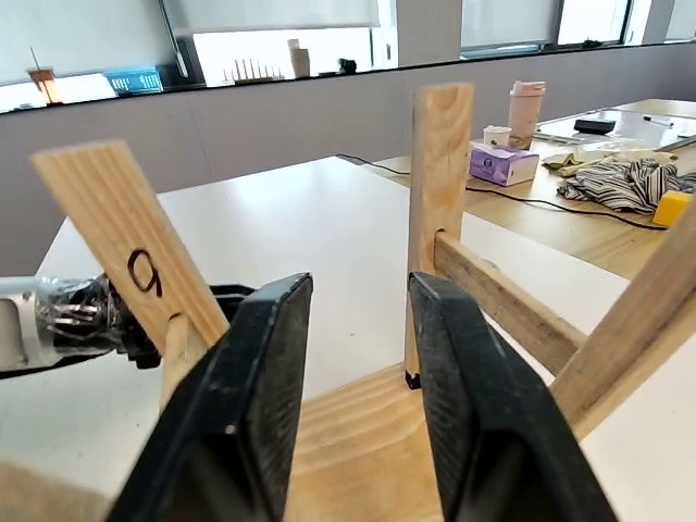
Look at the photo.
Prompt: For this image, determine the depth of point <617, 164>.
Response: 68.4 cm

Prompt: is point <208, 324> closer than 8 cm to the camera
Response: no

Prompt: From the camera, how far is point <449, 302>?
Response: 7.3 cm

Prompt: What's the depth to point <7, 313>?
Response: 22.1 cm

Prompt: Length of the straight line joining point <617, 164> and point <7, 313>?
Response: 93.8 cm

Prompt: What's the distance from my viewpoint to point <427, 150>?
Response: 17.0 cm

